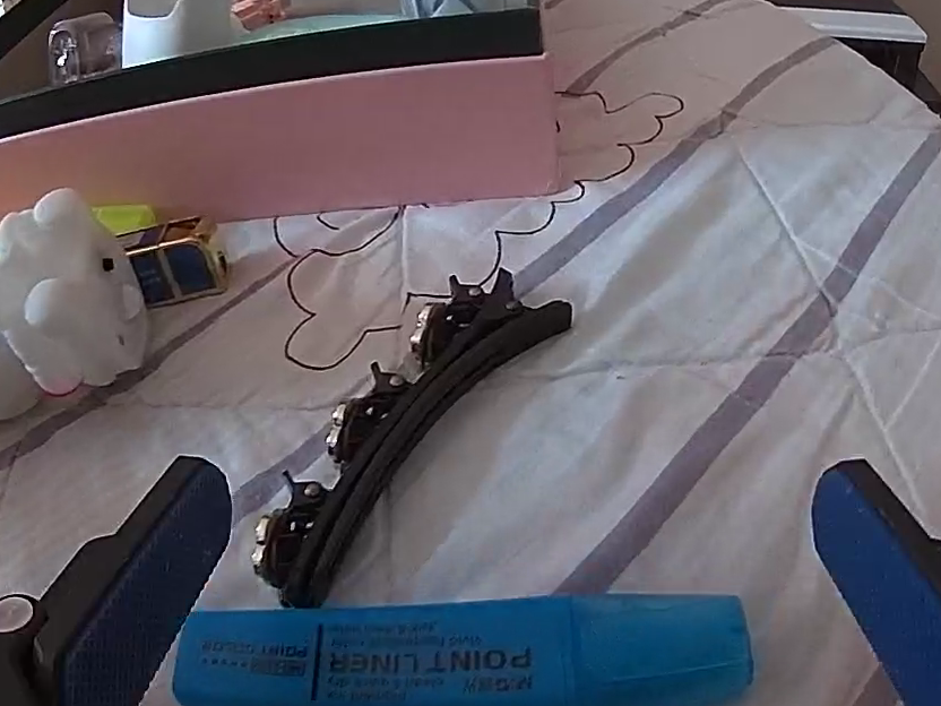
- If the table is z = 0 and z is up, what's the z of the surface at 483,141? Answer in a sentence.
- Measured up from the table, the surface at 483,141 is at 1.9 centimeters.
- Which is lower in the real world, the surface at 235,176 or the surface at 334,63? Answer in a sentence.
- Of the surface at 235,176 and the surface at 334,63, the surface at 235,176 is lower.
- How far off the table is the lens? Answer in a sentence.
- The camera is 12.6 centimeters above the table.
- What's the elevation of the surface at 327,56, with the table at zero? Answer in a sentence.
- Relative to the table, the height of the surface at 327,56 is 5.1 centimeters.
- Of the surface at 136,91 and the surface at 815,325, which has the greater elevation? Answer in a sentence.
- The one that's higher is the surface at 136,91.
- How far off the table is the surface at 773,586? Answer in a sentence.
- The surface at 773,586 is 0.0 centimeters above the table.
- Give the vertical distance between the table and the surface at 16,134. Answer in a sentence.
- The surface at 16,134 is 4.7 centimeters above the table.
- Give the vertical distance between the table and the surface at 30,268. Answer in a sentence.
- The surface at 30,268 is 4.3 centimeters above the table.
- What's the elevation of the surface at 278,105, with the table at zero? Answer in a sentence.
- Relative to the table, the height of the surface at 278,105 is 3.9 centimeters.
